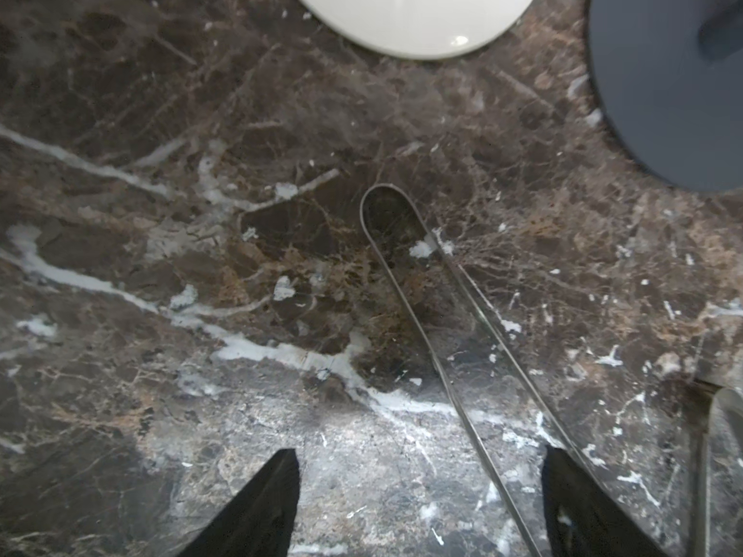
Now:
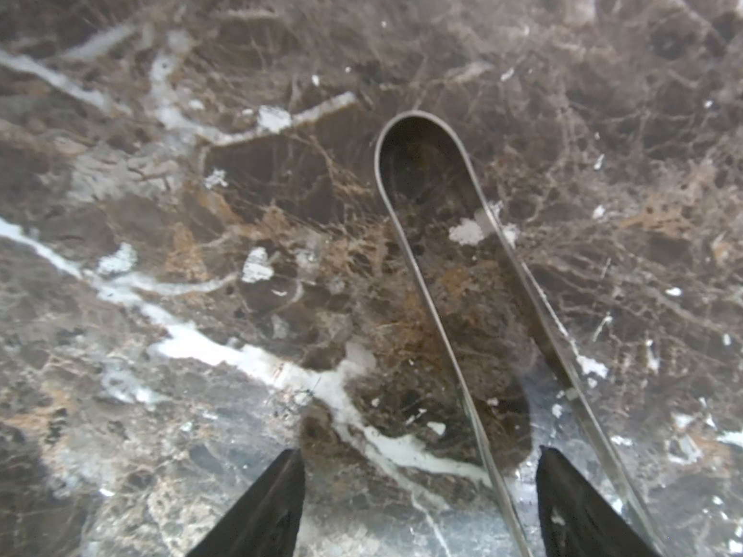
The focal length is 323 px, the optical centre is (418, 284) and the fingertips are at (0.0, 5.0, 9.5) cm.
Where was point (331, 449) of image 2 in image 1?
[346, 407]
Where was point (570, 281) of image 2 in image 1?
[490, 273]
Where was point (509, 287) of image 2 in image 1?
[452, 282]
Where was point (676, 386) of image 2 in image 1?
[565, 331]
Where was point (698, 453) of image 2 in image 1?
[585, 373]
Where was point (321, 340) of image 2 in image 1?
[332, 333]
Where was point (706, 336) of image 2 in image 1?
[578, 296]
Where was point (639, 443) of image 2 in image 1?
[548, 372]
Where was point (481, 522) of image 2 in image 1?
[453, 442]
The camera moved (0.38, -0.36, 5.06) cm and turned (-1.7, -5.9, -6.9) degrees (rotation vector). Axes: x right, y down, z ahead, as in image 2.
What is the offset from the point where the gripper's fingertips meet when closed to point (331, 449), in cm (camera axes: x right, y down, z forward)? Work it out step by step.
Match in image 1: (346, 407)
Lens distortion: small
Without the rotation = (346, 407) rotated by (1.7, 5.9, 6.9) degrees = (368, 387)
Parallax in y = 387 - 449 = -62 px
Pixels from centre = 387 - 284 = 103 px
Depth = (focal length * move down - pixels from centre * move ahead) / parallax = (323 * (-0.36) - 103 * 5.06) / (-62) = (-116.28 - 521.18) / (-62) = -637.46 / (-62) = 10.3 cm
Right of the camera ≈ -2.8 cm
Down from the camera ≈ 4.9 cm
From the fingertips = (right, down, depth) - fingertips = (-2.8, 4.9, 10.3) - (0.0, 5.0, 9.5) = (-2.8, -0.1, 0.8) cm
Between the fingers? maybe
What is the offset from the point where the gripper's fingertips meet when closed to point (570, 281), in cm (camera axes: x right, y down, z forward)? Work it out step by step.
Match in image 1: (490, 273)
Lens distortion: small
Without the rotation = (490, 273) rotated by (1.7, 5.9, 6.9) degrees = (527, 274)
Parallax in x = 527 - 570 = -43 px
Pixels from centre = 527 - 418 = 109 px
Depth = (focal length * move right - pixels from centre * move ahead) / parallax = (323 * 0.38 - 109 * 5.06) / (-43) = (122.74 - 551.54) / (-43) = -428.8 / (-43) = 10.0 cm
Right of the camera = (x - centre x) * depth / focal length = (570 - 418) * 10.0 / 323 = 4.7 cm
Down from the camera = (y - centre y) * depth / focal length = (281 - 284) * 10.0 / 323 = -0.1 cm
From the fingertips = (right, down, depth) - fingertips = (4.7, -0.1, 10.0) - (0.0, 5.0, 9.5) = (4.7, -5.1, 0.5) cm
Between the fingers? no
